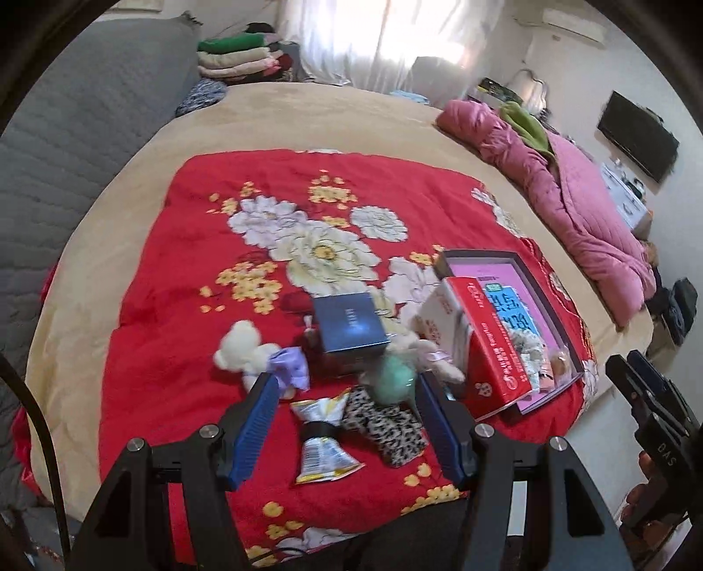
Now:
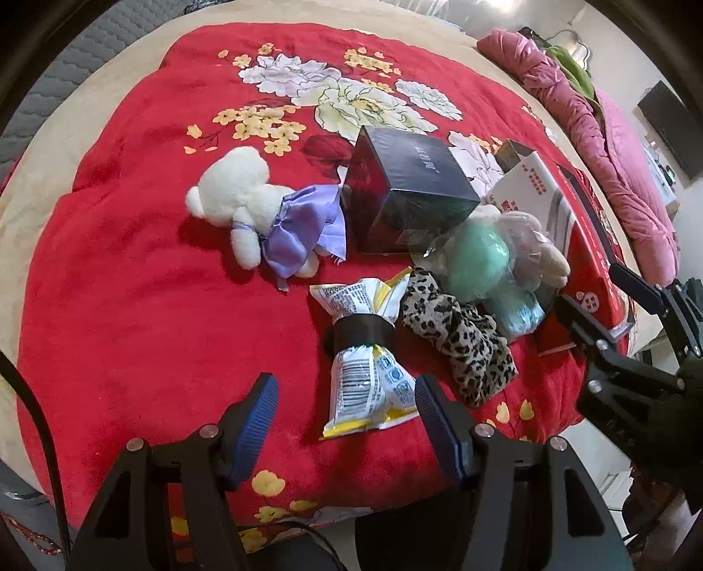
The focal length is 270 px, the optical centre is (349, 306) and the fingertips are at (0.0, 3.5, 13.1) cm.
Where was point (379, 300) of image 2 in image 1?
[328, 410]
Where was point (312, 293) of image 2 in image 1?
[291, 408]
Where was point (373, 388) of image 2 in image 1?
[322, 458]
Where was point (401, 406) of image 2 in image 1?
[341, 467]
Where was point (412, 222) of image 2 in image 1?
[348, 360]
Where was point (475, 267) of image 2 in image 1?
[387, 385]
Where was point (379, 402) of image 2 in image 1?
[327, 465]
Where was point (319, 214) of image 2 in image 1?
[289, 367]
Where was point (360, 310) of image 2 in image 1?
[315, 419]
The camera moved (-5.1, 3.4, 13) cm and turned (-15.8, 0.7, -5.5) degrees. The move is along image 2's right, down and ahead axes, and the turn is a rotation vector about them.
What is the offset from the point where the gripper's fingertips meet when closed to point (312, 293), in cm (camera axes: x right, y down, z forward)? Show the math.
In image 1: (291, 408)
Lens distortion: too large to triangulate
Estimated depth ≈ 17.4 cm
Right of the camera = (x - centre x) · depth / focal length = (312 - 349) · 17.4 / 270 = -2.4 cm
Down from the camera = (y - centre y) · depth / focal length = (293 - 306) · 17.4 / 270 = -0.8 cm
From the fingertips = (right, down, depth) - fingertips = (-2.4, -0.8, 17.4) - (0.0, 3.5, 13.1) = (-2.4, -4.3, 4.3) cm
Between the fingers? no
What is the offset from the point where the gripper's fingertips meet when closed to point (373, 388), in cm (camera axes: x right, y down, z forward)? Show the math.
In image 1: (322, 458)
Lens distortion: too large to triangulate
Estimated depth ≈ 12.6 cm
Right of the camera = (x - centre x) · depth / focal length = (373 - 349) · 12.6 / 270 = 1.1 cm
Down from the camera = (y - centre y) · depth / focal length = (388 - 306) · 12.6 / 270 = 3.8 cm
From the fingertips = (right, down, depth) - fingertips = (1.1, 3.8, 12.6) - (0.0, 3.5, 13.1) = (1.1, 0.3, -0.5) cm
Between the fingers? yes
